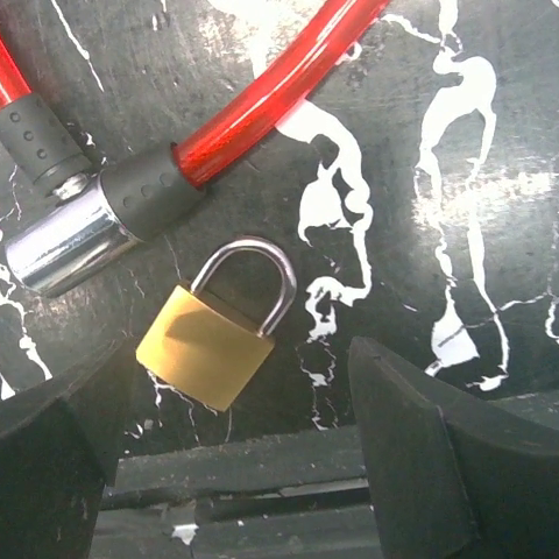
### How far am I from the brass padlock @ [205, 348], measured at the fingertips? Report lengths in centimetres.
1.5cm

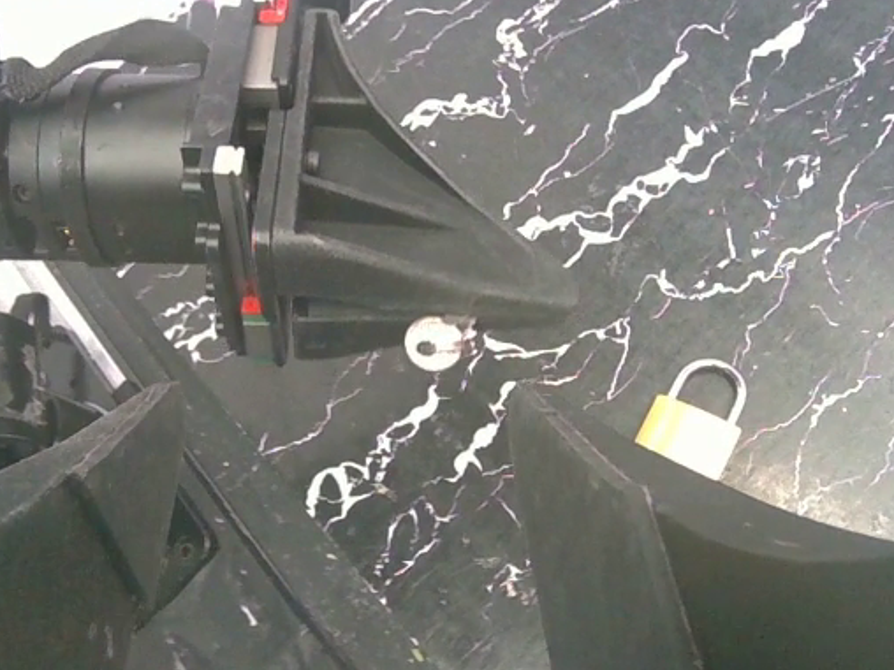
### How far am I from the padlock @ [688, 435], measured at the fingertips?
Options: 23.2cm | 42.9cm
23.2cm

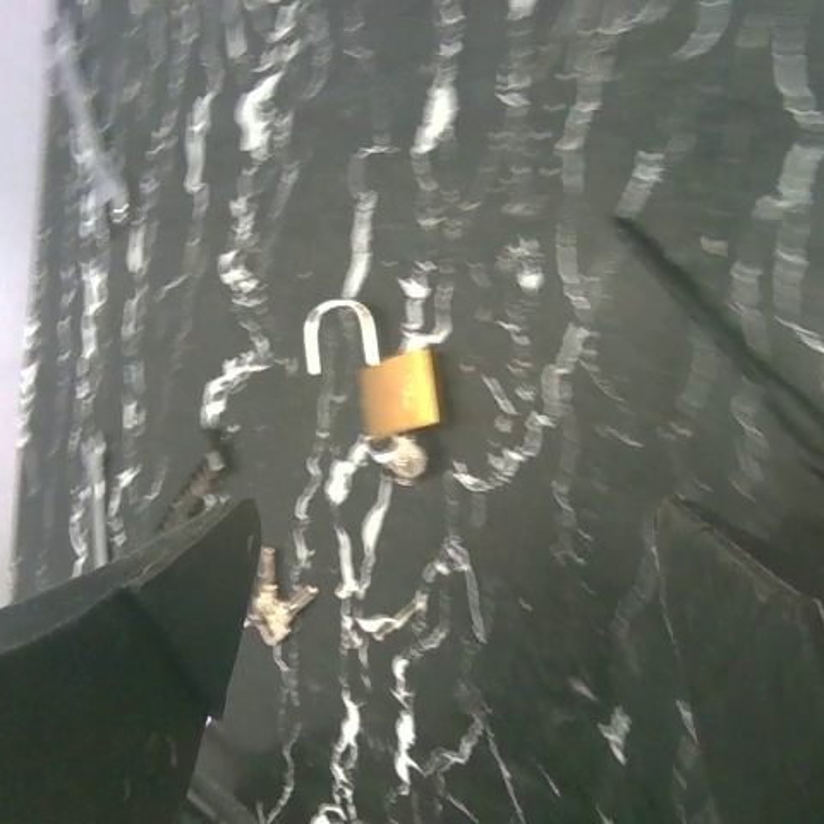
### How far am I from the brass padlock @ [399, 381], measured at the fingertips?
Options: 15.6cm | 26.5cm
15.6cm

